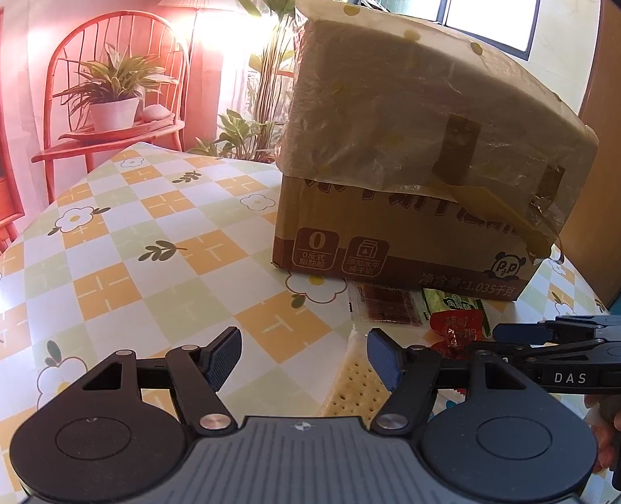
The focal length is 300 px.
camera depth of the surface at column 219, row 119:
86.6 cm
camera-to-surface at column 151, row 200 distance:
34.2 cm
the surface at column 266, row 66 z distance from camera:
85.4 cm
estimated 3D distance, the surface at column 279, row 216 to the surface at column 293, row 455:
20.8 cm
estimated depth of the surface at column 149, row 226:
29.9 cm
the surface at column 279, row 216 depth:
24.5 cm
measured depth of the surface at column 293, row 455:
4.9 cm
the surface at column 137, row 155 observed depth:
45.6 cm
